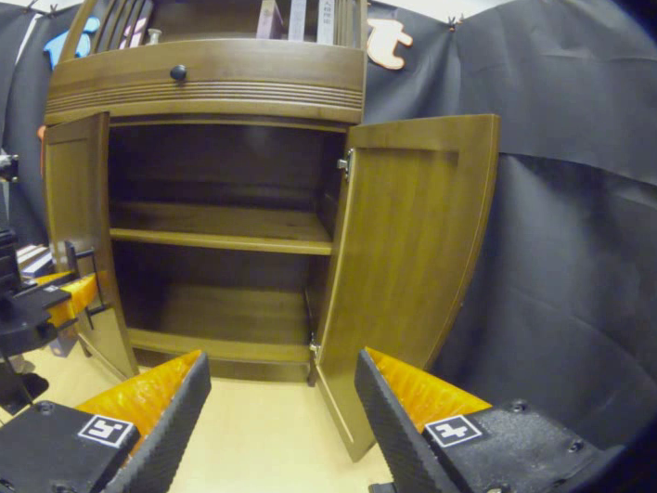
**Question:** Checking: how far is the point at (x=331, y=70) from my camera right now? Measure in millimeters. Number only.
**Answer:** 388

**Question:** How much further from the camera does the point at (x=157, y=273) appear to be than the point at (x=281, y=393)? Measure in millimeters. Number only.
**Answer:** 193

**Question:** how far away is the point at (x=487, y=251) from the camera in this shot
Measure in millimeters. Number only.
**Answer:** 913

**Question:** What is the depth value of the point at (x=257, y=433)? Measure in millimeters. Number only.
**Answer:** 459

